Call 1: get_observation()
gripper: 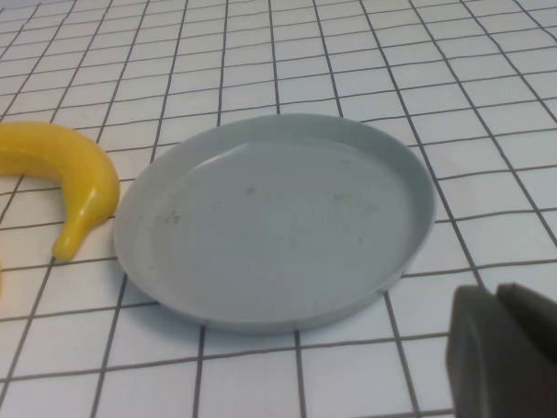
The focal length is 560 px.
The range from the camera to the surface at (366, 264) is 12 inches.
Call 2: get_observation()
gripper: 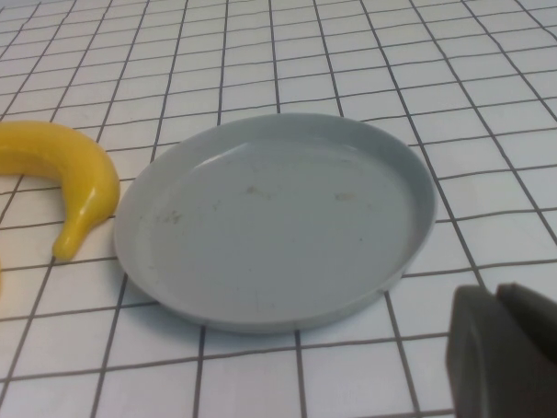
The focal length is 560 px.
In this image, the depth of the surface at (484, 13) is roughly 21 inches.
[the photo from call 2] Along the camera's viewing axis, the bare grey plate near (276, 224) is 13 inches out.
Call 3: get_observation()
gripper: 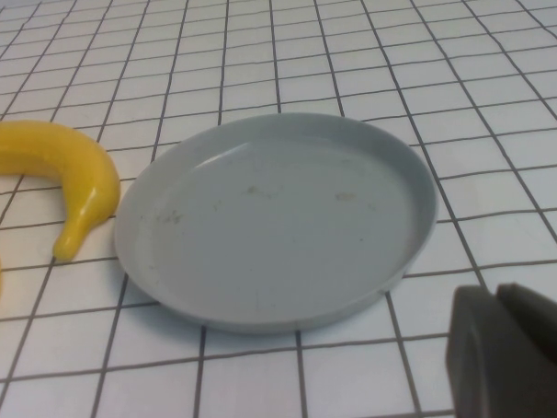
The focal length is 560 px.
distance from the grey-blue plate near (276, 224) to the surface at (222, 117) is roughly 6 inches
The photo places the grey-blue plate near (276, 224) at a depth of 13 inches.
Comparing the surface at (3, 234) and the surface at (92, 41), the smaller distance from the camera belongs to the surface at (3, 234).
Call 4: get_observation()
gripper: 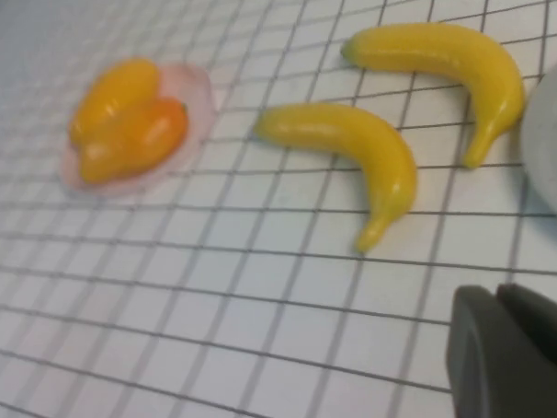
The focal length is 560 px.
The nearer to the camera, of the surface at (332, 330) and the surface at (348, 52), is the surface at (332, 330).
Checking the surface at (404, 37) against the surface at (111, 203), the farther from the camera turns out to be the surface at (111, 203).
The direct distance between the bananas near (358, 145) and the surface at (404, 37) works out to 4 inches.
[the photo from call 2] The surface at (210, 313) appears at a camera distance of 12 inches.
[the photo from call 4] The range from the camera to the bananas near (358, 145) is 16 inches.
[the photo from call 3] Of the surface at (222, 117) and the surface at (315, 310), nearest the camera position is the surface at (315, 310).
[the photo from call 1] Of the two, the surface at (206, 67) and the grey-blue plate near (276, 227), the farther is the surface at (206, 67).
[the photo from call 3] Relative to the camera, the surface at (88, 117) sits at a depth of 18 inches.
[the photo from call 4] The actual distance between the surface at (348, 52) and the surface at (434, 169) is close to 6 inches.
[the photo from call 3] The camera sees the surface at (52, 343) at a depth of 12 inches.
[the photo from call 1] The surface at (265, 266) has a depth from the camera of 12 inches.
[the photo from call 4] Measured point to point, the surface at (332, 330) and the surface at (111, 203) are 11 inches apart.
